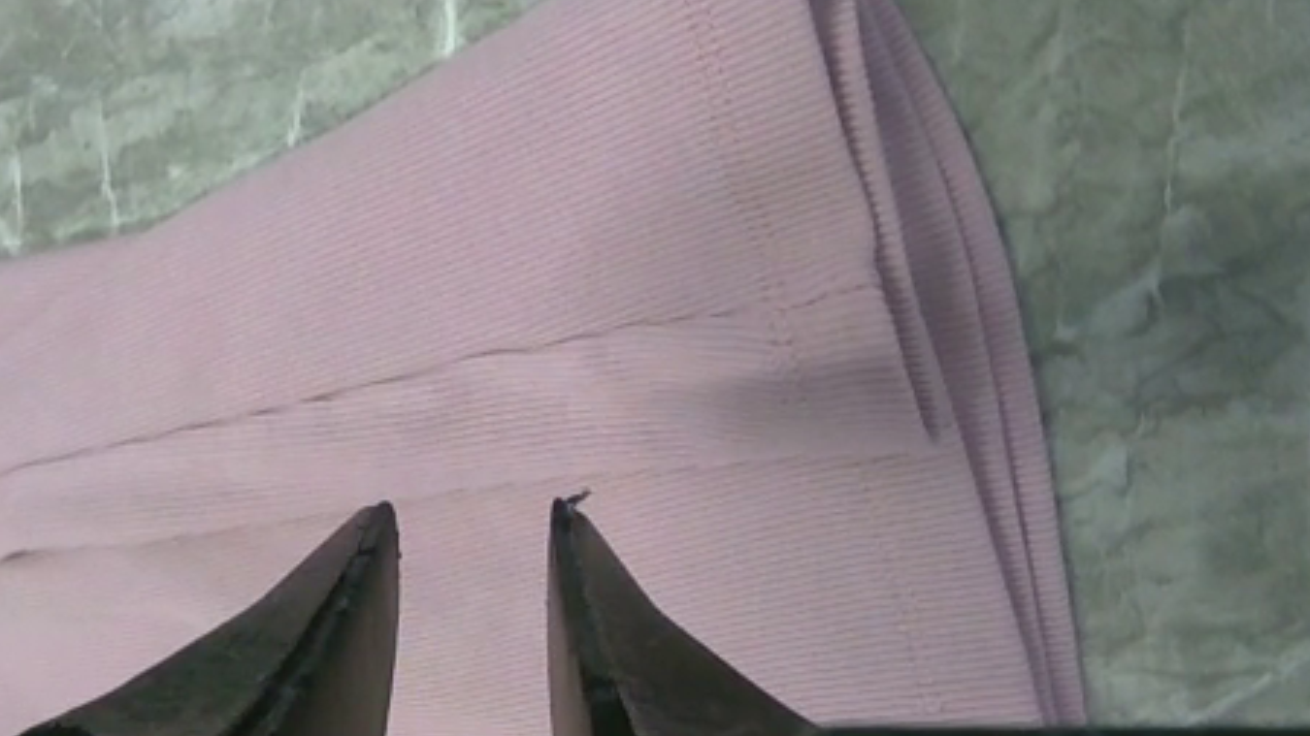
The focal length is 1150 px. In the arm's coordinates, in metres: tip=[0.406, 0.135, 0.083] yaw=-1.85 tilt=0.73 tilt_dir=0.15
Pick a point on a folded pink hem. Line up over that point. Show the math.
Folded pink hem: at (516, 260)
Going straight down, the gripper lands at: (608, 422)
Offset right in the image ~ -0.015 m
Offset up in the image ~ 0.030 m
Image right, in the arm's axes = (cos(yaw), sin(yaw)) = (cos(-1.85), sin(-1.85)) = (-0.276, -0.961)
Image up, in the arm's axes = (-sin(yaw), cos(yaw)) = (0.961, -0.276)
Move = offset right * image right + offset up * image up = -0.015 * (-0.276, -0.961) + 0.030 * (0.961, -0.276) = (0.033, 0.006) m
New position = tip + move = (0.406, 0.135) + (0.033, 0.006) = (0.439, 0.141) m
Length of the move = sqrt(0.033**2 + 0.006**2) = 0.034 m
Lined up already (within 0.02 m)? 0.034 >= 0.02, so no
